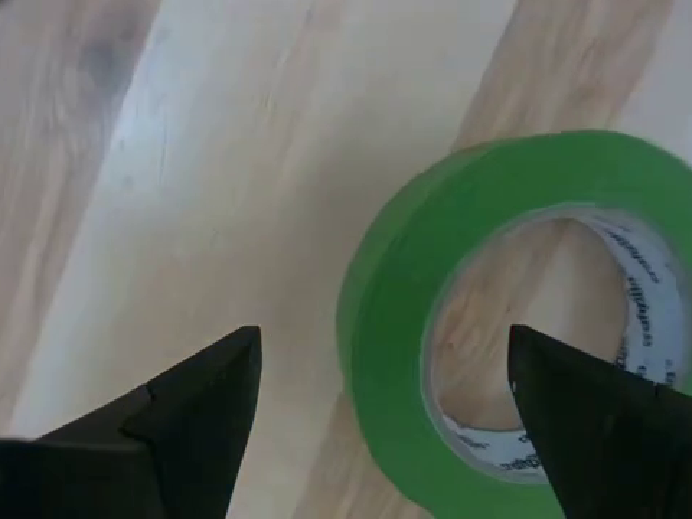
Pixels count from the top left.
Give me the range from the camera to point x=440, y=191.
118 mm.
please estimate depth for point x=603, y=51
140 mm.
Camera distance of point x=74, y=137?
124 mm.
